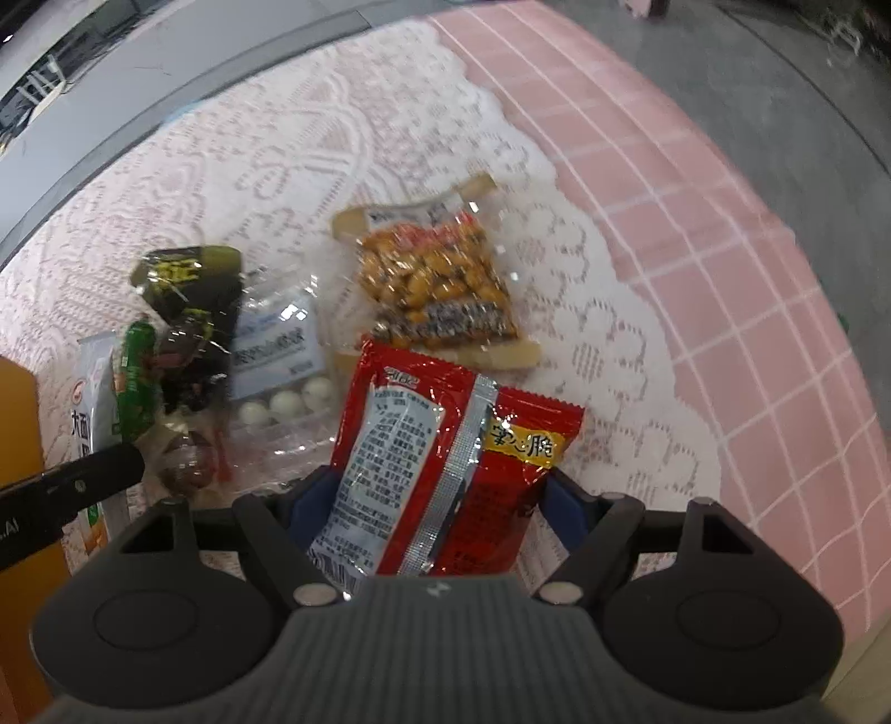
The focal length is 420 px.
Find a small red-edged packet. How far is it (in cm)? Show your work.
Position in the image: (444, 456)
Edges: (332, 456), (528, 519)
Apparent size = sqrt((528 - 332)**2 + (519 - 456)**2) = 206 px
True size ~ 6.8 cm
Distance = focal length * true size / apparent size = 420 * 6.8 / 206 = 13.9 cm
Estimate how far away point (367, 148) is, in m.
0.245
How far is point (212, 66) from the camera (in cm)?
100.6
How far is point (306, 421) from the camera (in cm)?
19.4
